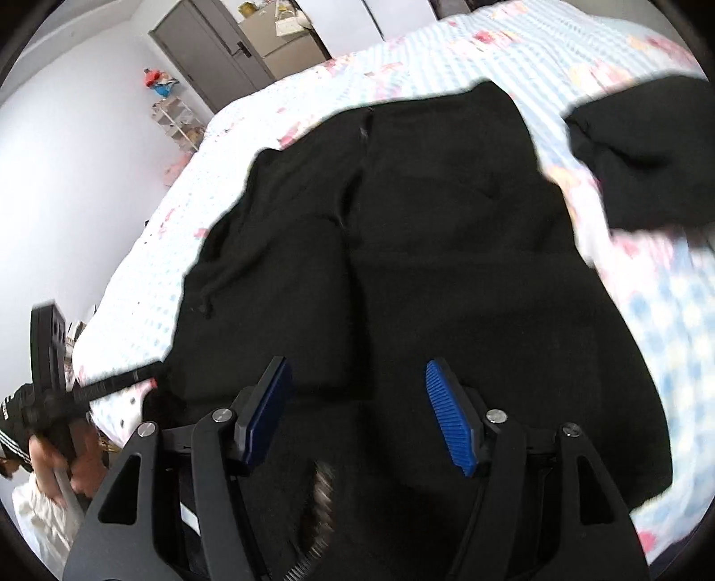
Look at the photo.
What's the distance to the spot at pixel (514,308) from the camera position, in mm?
137 millimetres
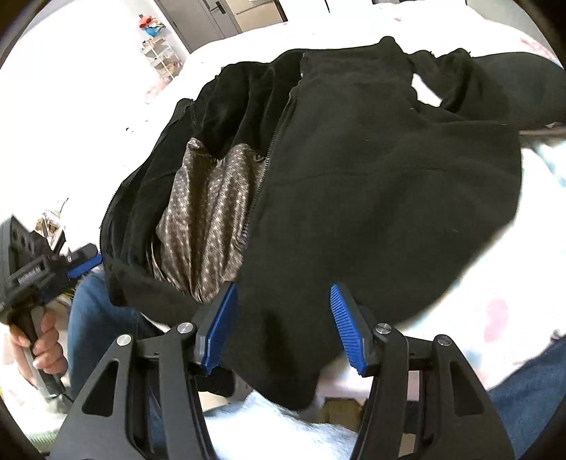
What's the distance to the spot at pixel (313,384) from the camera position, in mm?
121 millimetres
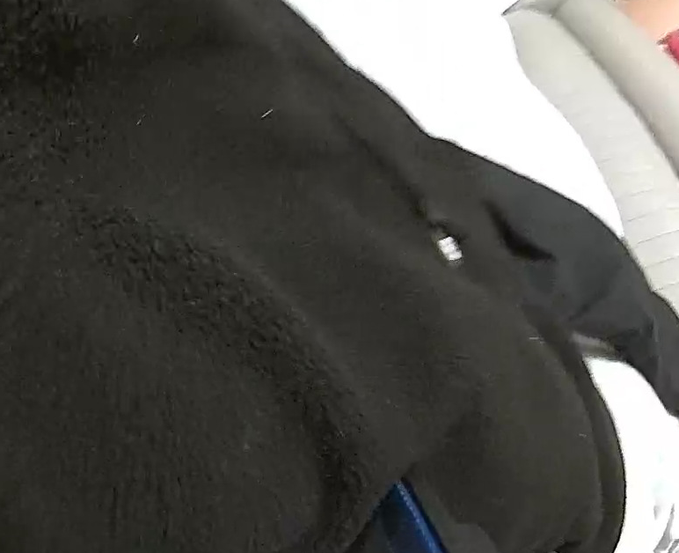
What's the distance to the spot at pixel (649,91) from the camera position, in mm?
1170 millimetres
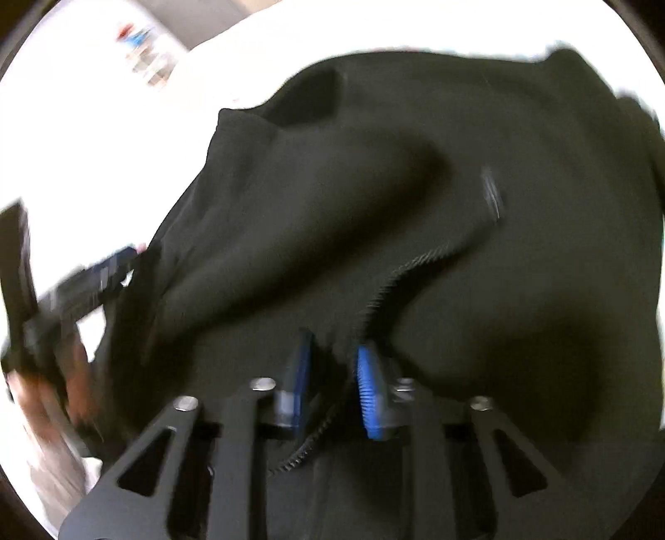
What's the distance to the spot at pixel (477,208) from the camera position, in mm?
120 millimetres
